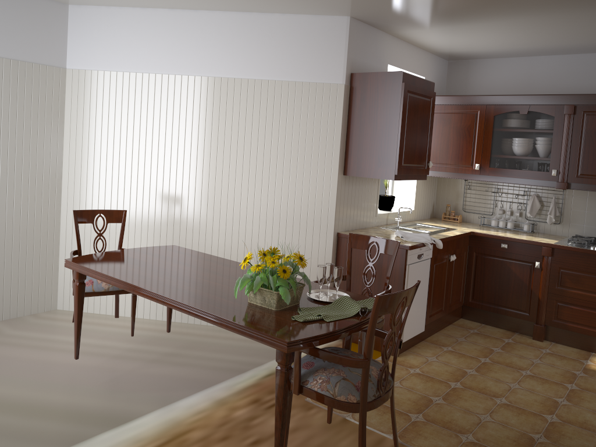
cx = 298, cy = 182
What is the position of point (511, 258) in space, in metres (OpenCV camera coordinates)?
(1.82, 0.65, 4.38)

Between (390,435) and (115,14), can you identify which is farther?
(115,14)

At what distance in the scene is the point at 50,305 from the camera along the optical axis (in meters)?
4.17

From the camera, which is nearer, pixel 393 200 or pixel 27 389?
pixel 27 389

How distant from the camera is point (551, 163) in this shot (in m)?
4.29

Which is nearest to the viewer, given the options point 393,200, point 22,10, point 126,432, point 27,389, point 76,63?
point 126,432

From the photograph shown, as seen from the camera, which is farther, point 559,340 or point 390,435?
point 559,340

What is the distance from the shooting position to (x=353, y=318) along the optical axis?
6.96 ft

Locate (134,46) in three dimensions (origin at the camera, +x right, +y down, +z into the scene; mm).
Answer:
(-1276, -1064, 4022)

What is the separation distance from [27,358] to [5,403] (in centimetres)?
59

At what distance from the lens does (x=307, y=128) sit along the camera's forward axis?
12.8 ft

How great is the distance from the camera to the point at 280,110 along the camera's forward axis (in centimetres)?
392

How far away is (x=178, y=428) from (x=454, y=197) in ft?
12.0

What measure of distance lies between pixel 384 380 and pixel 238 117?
2461mm

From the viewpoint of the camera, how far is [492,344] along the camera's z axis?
4.06 metres

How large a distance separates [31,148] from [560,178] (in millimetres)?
4210

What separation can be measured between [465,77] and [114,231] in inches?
143

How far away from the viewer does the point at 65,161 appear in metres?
4.13

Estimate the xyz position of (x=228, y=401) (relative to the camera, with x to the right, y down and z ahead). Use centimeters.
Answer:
(-39, 123, 290)

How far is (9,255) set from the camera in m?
3.88

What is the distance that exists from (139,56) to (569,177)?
11.8ft

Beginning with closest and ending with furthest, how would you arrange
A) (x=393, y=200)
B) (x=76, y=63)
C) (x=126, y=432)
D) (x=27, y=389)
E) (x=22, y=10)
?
1. (x=126, y=432)
2. (x=27, y=389)
3. (x=22, y=10)
4. (x=76, y=63)
5. (x=393, y=200)

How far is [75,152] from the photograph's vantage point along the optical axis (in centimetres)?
411
